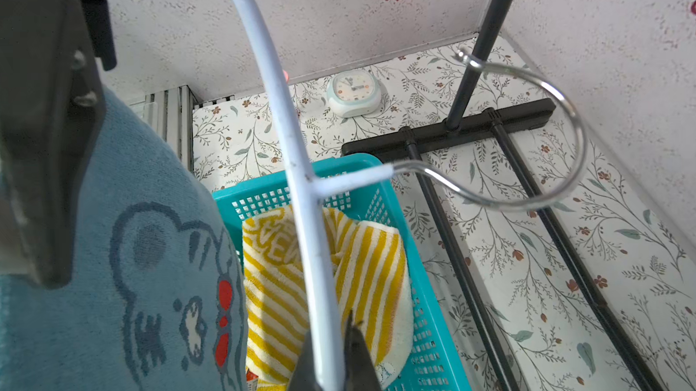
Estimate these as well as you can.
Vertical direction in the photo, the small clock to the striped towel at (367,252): down.
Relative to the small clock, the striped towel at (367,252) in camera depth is closer.
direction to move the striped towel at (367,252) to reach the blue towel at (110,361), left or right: left
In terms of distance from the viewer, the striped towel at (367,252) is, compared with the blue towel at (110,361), farther.
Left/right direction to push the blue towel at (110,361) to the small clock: right.
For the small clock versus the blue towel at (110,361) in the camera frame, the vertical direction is up.
